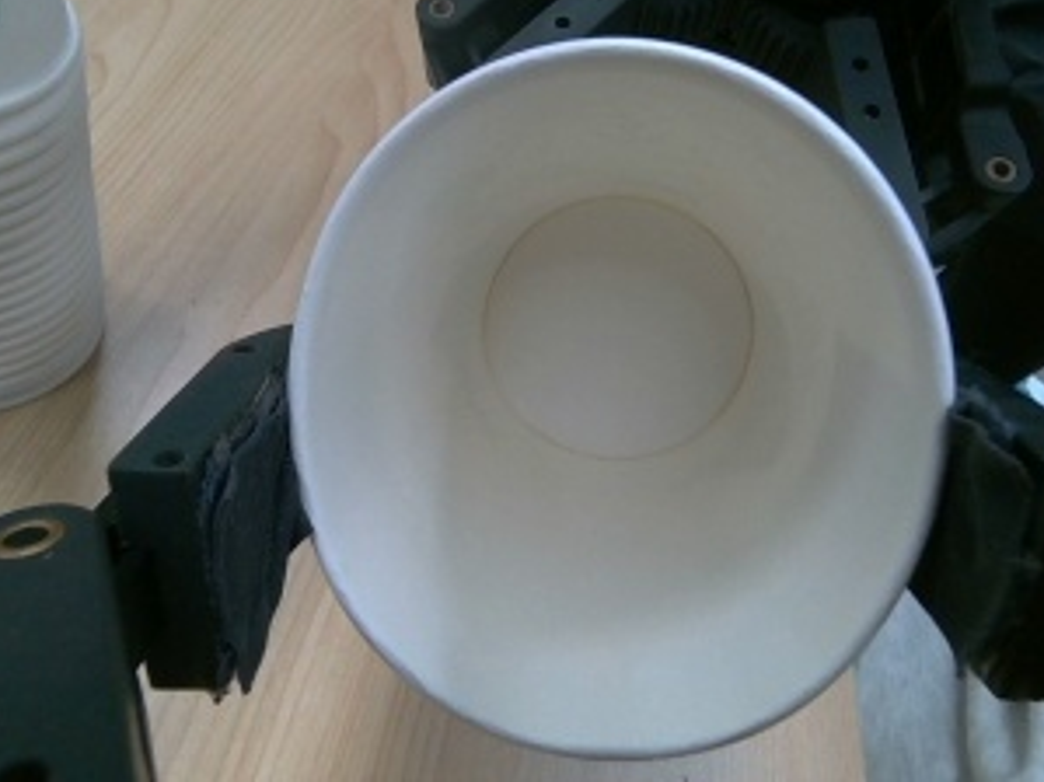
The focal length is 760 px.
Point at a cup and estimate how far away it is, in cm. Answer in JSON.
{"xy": [619, 368], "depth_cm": 13.8}
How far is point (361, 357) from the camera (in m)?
0.09
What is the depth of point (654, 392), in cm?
13.8
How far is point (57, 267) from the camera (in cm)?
19.9
